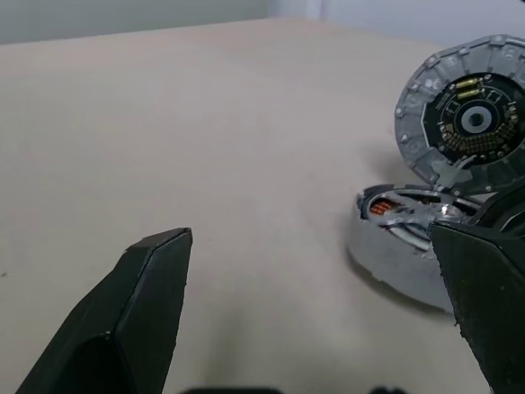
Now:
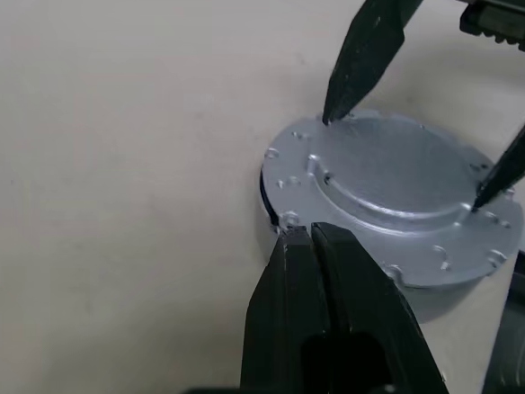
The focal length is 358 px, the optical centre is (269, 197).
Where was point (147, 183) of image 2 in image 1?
[271, 206]
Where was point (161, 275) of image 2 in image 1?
[281, 267]
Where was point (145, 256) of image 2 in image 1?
[270, 254]
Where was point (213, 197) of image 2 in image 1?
[318, 223]
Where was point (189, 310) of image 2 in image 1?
[300, 293]
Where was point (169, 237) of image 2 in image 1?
[286, 245]
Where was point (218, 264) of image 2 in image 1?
[320, 268]
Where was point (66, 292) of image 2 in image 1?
[218, 266]
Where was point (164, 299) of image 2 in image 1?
[282, 282]
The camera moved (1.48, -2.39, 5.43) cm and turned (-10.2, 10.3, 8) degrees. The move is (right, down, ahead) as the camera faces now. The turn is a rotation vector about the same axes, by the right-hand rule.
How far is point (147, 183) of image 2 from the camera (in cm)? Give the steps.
Same point in image 1: (271, 206)
Lens distortion: small
Corrected for the turn = (271, 206) rotated by (10.2, -10.3, -8) degrees = (202, 146)
Shift in x = 202 − 147 = 55 px
Pixels from centre = 202 − 269 = -67 px
Depth = (focal length × move right − pixels from centre × move ahead) / shift = (358 × 1.48 − (-67) × 5.43) / 55 = (529.84 − (-363.81)) / 55 = 893.65 / 55 = 16.2 cm
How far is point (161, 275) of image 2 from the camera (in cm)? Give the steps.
Same point in image 1: (281, 267)
Lens distortion: small
Corrected for the turn = (281, 267) rotated by (10.2, -10.3, -8) degrees = (222, 205)
Shift in y = 205 − 275 = -70 px
Pixels from centre = 205 − 197 = 8 px
Depth = (focal length × move down − pixels from centre × move ahead) / shift = (358 × (-2.39) − 8 × 5.43) / (-70) = (-855.62 − 43.44) / (-70) = -899.06 / (-70) = 12.8 cm
